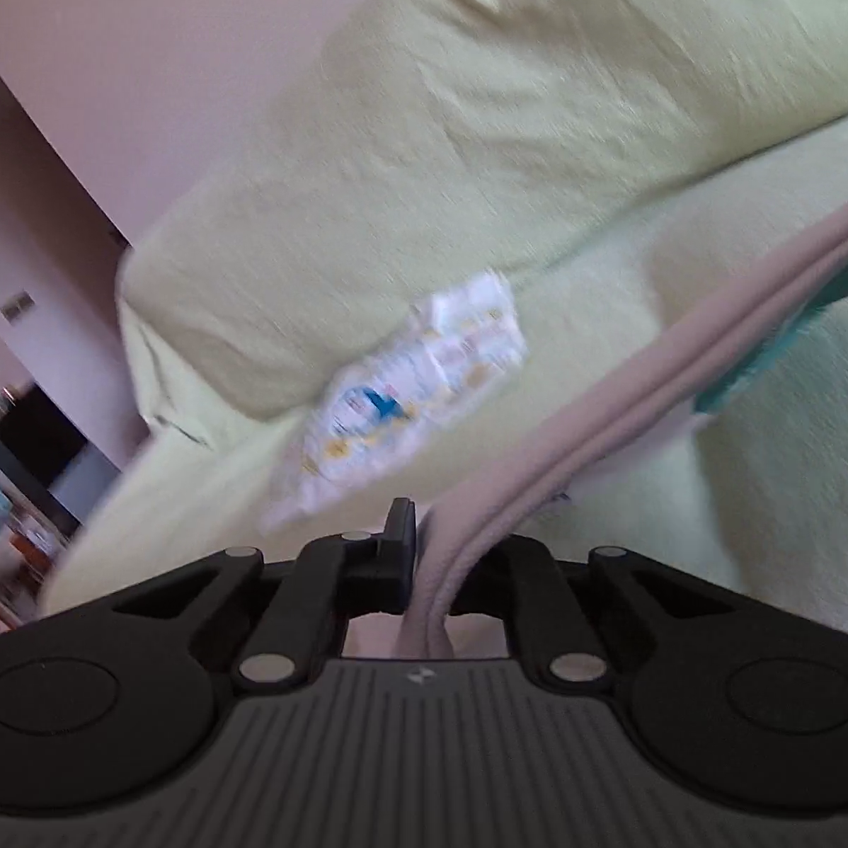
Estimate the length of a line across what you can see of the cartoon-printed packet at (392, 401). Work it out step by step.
Physical size ≈ 40.2 cm
Endpoints: (262, 519), (512, 295)
Apparent size = √((512 − 262)² + (519 − 295)²) = 336 px
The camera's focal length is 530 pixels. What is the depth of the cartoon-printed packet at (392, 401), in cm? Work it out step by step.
Depth = focal length × physical size ÷ apparent size = 530 × 40.2 ÷ 336 = 63.4 cm
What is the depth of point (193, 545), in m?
0.709
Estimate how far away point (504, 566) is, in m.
0.095
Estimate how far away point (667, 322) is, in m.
0.420
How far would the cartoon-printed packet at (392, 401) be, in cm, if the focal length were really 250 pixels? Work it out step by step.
Depth = focal length × physical size ÷ apparent size = 250 × 40.2 ÷ 336 = 29.9 cm
